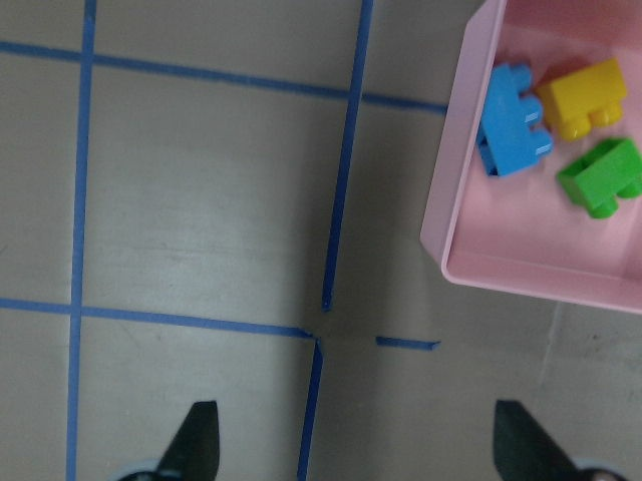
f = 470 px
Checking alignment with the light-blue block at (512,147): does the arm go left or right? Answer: Right for the light-blue block at (512,147).
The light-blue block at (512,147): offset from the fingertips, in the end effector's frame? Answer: It's 15.5 cm to the right, 11.3 cm up and 27.4 cm forward.
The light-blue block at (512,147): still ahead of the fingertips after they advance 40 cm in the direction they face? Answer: No.
